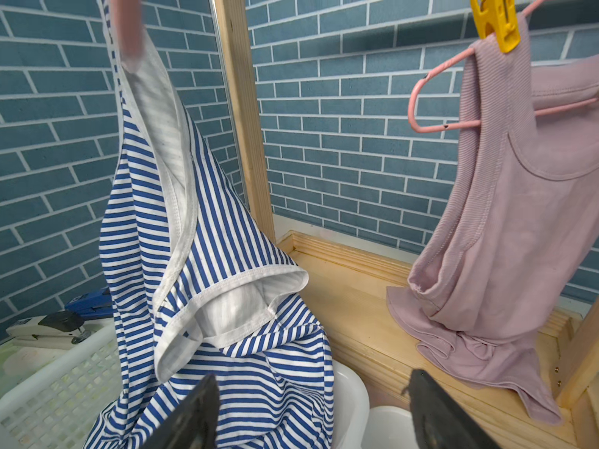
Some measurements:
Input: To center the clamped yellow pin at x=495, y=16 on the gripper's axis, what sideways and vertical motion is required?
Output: About 12 centimeters right and 13 centimeters up.
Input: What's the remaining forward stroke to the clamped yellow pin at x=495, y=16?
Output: Estimated 14 centimeters.
